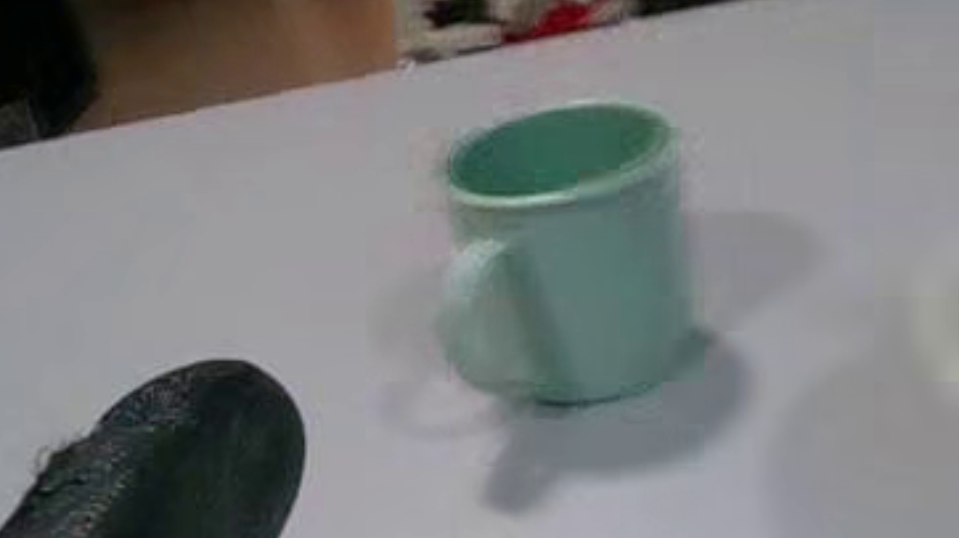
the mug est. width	77 mm
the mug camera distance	321 mm
